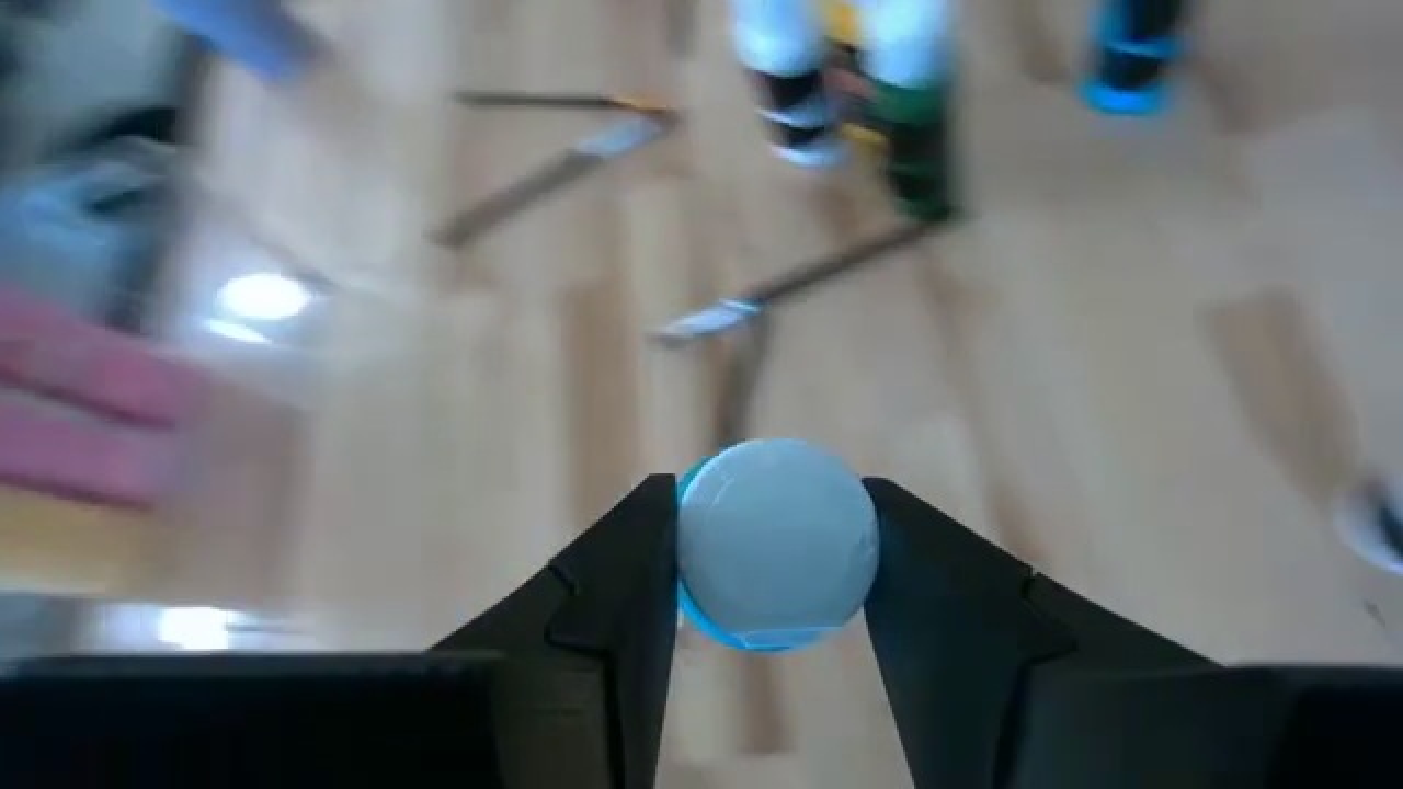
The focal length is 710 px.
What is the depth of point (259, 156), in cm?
51.7
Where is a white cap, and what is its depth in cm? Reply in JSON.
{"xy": [777, 544], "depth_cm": 8.8}
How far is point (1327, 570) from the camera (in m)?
0.23
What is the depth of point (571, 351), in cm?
35.7
